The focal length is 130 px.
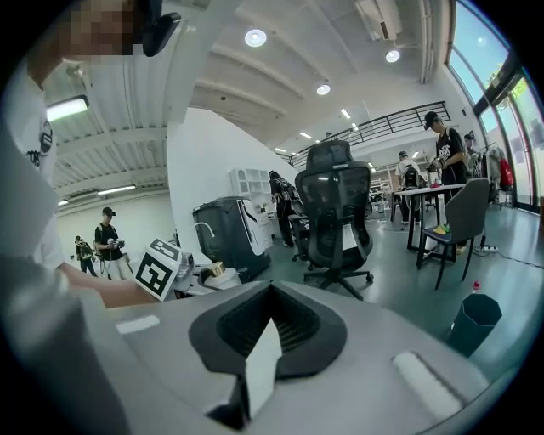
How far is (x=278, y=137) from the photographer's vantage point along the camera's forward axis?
552.5 cm

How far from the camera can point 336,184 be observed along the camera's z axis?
0.713 meters

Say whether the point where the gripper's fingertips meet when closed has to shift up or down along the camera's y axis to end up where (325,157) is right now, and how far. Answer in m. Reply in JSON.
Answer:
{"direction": "up", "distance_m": 0.401}

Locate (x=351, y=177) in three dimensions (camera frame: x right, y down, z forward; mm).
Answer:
(479, -246, 688)

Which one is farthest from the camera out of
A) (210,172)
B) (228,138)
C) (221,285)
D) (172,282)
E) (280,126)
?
(280,126)

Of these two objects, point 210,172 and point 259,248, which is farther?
point 210,172

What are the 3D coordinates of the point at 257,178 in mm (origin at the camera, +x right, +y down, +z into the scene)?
(-350, -941, 3021)

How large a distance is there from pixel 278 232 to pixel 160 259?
3011 mm

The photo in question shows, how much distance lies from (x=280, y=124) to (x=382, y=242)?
19.833 ft

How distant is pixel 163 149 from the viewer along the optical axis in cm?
198.7

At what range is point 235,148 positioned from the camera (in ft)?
9.028

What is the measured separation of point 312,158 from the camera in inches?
28.17

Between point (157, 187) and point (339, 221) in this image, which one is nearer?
point (339, 221)

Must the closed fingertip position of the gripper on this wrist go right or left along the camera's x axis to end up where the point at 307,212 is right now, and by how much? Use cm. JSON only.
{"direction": "right", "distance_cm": 22.2}

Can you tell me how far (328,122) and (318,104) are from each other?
932 millimetres

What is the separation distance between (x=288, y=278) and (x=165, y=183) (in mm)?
4628

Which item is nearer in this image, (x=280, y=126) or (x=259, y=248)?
(x=259, y=248)

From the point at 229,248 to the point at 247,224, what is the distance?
0.362 m

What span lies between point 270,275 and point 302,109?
642.0 centimetres

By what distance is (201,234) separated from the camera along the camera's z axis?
1.458m

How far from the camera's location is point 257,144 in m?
3.315

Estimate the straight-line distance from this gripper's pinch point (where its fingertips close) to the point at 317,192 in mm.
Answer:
717

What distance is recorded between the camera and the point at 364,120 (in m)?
3.835

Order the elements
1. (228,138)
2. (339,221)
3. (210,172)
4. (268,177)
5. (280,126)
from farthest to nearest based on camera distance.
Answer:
1. (280,126)
2. (268,177)
3. (228,138)
4. (210,172)
5. (339,221)

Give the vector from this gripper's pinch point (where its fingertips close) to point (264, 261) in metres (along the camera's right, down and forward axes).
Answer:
(-0.095, 0.528, 1.547)

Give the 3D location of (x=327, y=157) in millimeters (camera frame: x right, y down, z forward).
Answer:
(317, -345, 665)

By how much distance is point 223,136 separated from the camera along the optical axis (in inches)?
100.16
